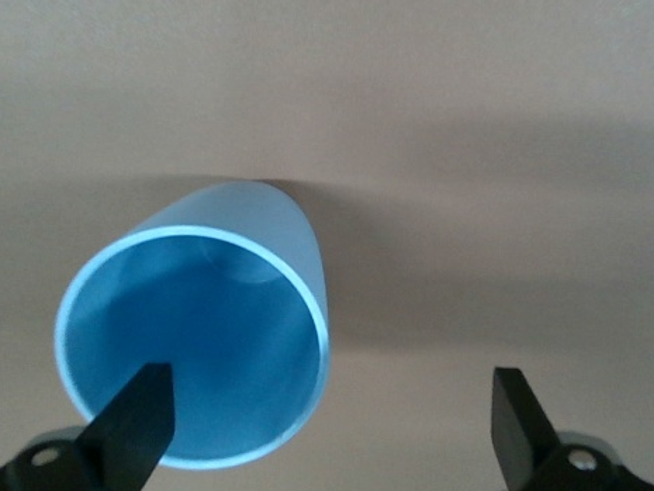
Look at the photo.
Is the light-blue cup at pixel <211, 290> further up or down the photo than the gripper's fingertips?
Up
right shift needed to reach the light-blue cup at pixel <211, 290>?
No
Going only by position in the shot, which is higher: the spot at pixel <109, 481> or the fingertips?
The fingertips
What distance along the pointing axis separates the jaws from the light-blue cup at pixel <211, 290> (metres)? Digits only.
0.086
